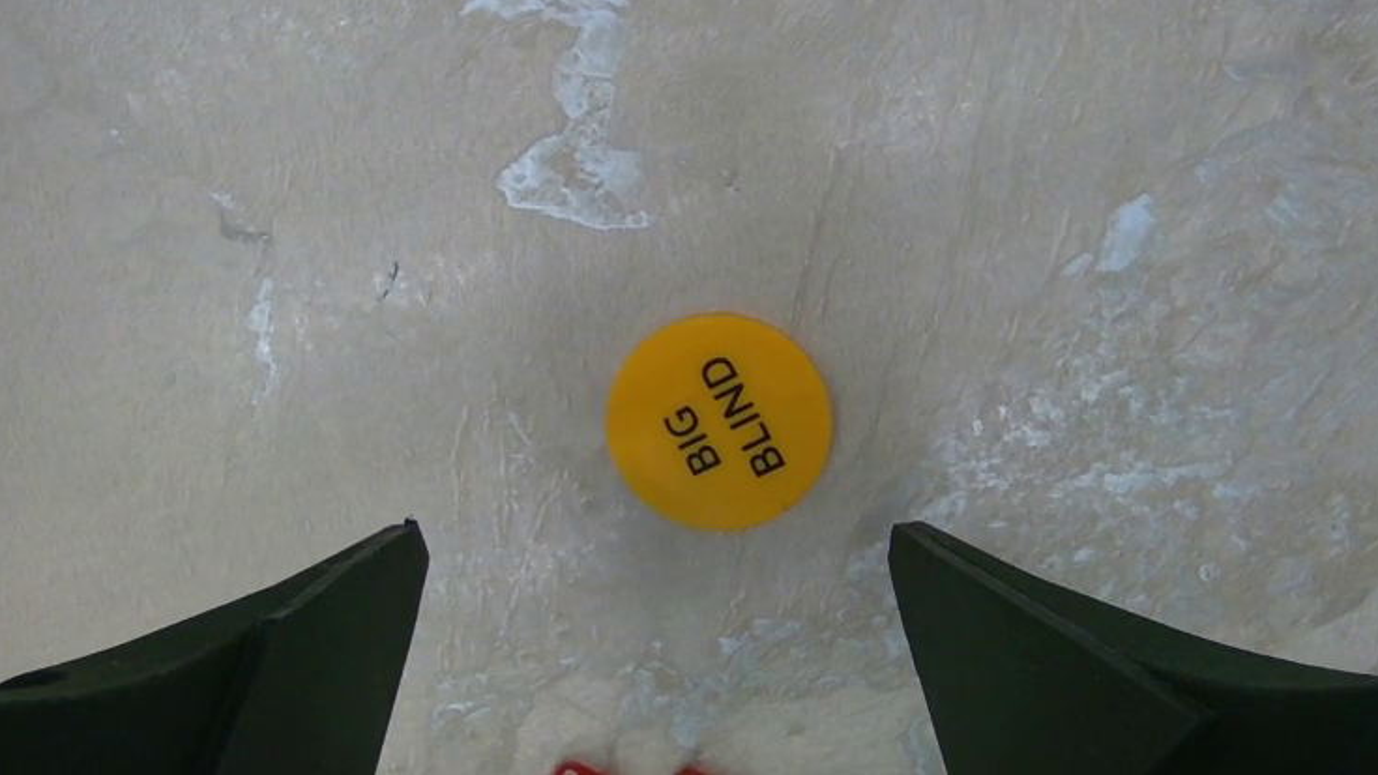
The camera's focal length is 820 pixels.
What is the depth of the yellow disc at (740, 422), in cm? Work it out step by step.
Physical size ≈ 4.9 cm
Endpoints: (607, 422), (832, 422)
Size in pixels = 832 - 607 = 225 px
Distance from the camera = focal length × physical size / size in pixels = 820 × 4.9 / 225 = 17.9 cm
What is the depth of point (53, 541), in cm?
20.4
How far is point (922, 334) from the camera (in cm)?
17.2
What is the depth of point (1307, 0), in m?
0.152
